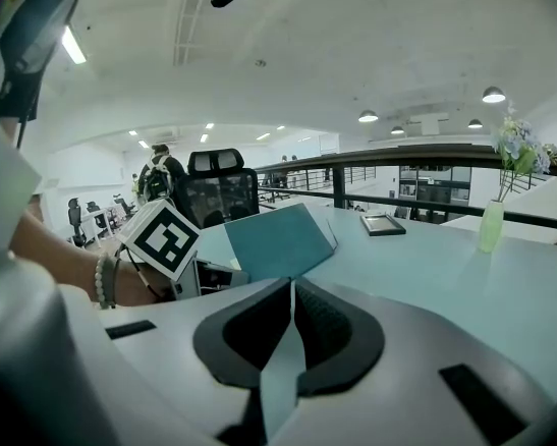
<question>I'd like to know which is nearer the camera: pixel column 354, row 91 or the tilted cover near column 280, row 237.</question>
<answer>the tilted cover near column 280, row 237</answer>
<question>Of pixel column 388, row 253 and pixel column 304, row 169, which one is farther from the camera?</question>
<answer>pixel column 304, row 169</answer>
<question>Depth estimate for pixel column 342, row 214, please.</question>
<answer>600 millimetres</answer>
